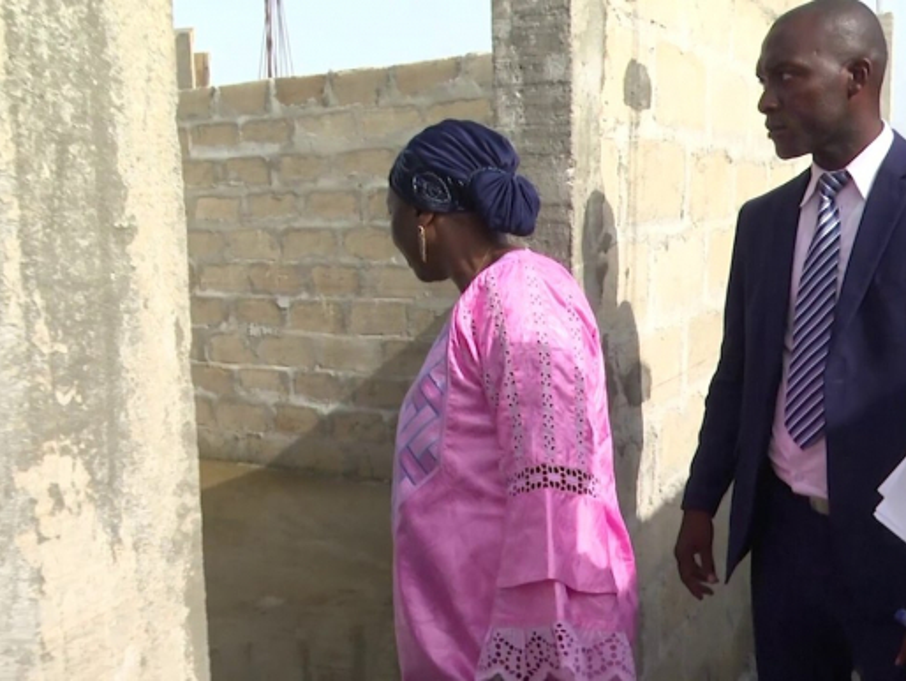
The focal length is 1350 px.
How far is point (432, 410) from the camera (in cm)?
194.7
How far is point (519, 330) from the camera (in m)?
1.87
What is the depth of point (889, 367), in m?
2.05
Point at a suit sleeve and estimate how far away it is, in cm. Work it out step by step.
Location: (723, 399)
Endpoints: (709, 512), (744, 209)
Size in the image = √((744 - 709)² + (512 - 209)²) = 305 px
Real size ≈ 53.8 cm
Distance from the camera = focal length × real size / size in the image = 1350 × 53.8 / 305 = 238.1 cm
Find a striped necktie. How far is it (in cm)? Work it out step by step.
Location: (815, 320)
Endpoints: (801, 447), (832, 175)
Size in the image = √((832 - 801)² + (447 - 175)²) = 274 px
Real size ≈ 43.5 cm
Distance from the camera = focal length × real size / size in the image = 1350 × 43.5 / 274 = 214.3 cm
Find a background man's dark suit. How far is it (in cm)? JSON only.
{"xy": [878, 355], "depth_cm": 205.8}
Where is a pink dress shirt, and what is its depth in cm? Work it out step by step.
Location: (850, 210)
Endpoints: (790, 486), (885, 126)
Size in the image = √((885 - 790)² + (486 - 126)²) = 372 px
Real size ≈ 59.5 cm
Distance from the camera = focal length × real size / size in the image = 1350 × 59.5 / 372 = 215.9 cm
